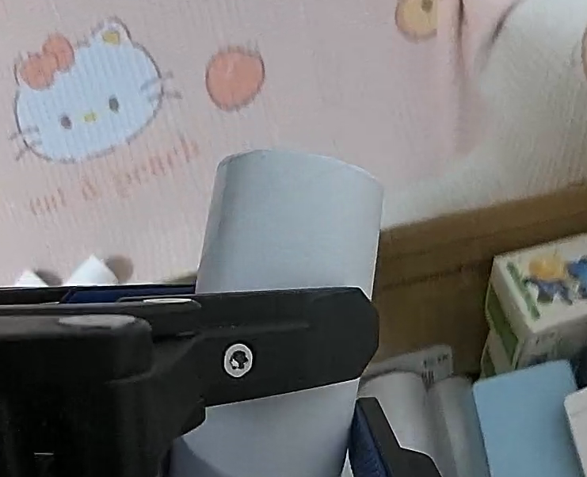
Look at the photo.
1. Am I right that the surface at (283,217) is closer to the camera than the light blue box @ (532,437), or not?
yes
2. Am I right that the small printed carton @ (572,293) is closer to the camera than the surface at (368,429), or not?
no
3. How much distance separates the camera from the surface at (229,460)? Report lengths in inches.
The surface at (229,460) sits about 3.7in away.
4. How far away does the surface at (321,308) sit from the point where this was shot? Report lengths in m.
Its depth is about 0.091m.
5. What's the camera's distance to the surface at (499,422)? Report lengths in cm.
19.0cm, roughly.
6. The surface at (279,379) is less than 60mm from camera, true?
no
